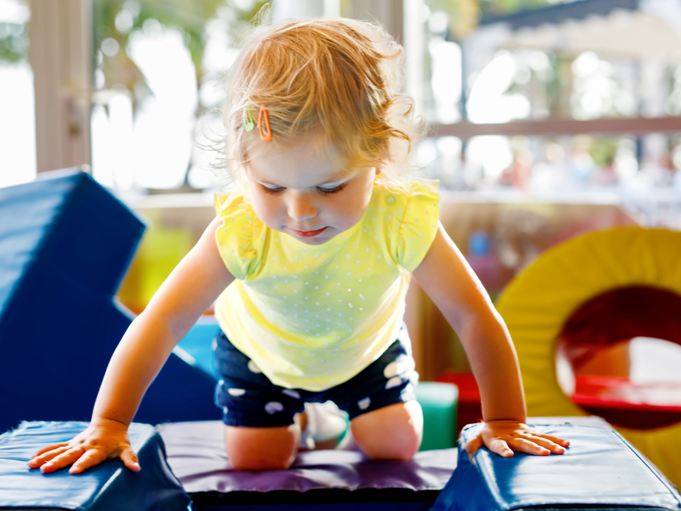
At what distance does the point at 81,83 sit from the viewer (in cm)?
206

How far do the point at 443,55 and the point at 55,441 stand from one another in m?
1.76

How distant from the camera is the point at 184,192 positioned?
2.38m

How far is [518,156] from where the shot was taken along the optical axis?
2160mm

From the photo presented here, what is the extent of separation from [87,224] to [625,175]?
1859 millimetres

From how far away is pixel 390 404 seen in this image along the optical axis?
110 cm

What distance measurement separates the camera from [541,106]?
203cm

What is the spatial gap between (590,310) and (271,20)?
104cm

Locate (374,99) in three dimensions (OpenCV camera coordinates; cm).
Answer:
(4, -19, 79)

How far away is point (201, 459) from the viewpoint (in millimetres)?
1052

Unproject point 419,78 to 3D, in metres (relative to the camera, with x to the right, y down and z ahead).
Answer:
(0.26, -0.57, 2.07)

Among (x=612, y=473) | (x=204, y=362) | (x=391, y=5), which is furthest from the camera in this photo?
(x=391, y=5)

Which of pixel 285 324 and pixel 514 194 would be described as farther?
pixel 514 194

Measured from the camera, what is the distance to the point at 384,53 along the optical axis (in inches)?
32.9

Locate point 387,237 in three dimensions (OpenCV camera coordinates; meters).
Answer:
(0.07, -0.03, 0.93)

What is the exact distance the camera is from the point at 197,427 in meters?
1.19

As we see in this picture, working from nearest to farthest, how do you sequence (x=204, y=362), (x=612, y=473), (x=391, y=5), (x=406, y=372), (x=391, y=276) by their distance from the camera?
(x=612, y=473) < (x=391, y=276) < (x=406, y=372) < (x=204, y=362) < (x=391, y=5)

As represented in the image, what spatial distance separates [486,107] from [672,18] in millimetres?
659

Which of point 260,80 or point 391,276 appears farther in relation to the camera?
point 391,276

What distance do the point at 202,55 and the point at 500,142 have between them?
3.57 ft

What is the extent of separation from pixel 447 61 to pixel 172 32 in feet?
3.26

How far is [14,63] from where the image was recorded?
215 centimetres

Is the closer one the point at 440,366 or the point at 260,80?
the point at 260,80
